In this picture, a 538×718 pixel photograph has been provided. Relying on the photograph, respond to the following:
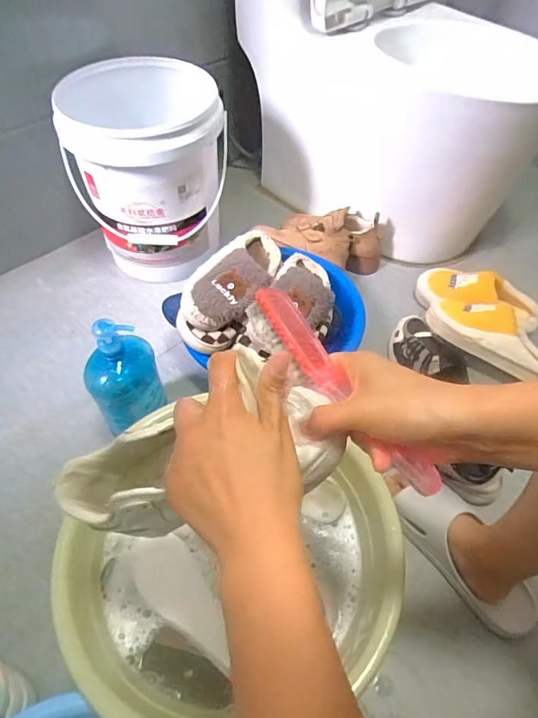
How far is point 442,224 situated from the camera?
3.164 feet

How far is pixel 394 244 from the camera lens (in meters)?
1.023

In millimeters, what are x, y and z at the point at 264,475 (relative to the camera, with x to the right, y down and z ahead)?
(-3, 68, 264)

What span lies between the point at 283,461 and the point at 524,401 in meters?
0.147

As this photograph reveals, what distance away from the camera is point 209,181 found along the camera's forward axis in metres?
0.885

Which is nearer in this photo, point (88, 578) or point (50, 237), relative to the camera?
point (88, 578)

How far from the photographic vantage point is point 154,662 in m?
0.525

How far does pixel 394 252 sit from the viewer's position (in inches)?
41.03

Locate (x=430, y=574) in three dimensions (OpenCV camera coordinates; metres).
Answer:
(0.237, 0.316, 0.662)

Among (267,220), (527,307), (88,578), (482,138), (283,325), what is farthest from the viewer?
(267,220)

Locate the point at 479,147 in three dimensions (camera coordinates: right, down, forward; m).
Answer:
(0.369, -0.370, 0.791)

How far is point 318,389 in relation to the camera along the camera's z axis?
334mm

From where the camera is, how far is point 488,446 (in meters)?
0.275

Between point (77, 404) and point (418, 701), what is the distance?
68.8 centimetres

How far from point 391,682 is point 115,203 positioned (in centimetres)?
87.6

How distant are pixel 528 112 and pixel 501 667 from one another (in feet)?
2.719

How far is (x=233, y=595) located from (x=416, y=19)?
3.649ft

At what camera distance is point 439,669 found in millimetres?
594

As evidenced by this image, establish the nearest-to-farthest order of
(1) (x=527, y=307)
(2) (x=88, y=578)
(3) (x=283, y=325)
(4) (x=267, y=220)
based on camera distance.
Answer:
(3) (x=283, y=325) < (2) (x=88, y=578) < (1) (x=527, y=307) < (4) (x=267, y=220)

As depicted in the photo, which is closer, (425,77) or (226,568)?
(226,568)

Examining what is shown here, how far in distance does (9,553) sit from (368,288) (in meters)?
0.815

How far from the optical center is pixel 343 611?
0.556m
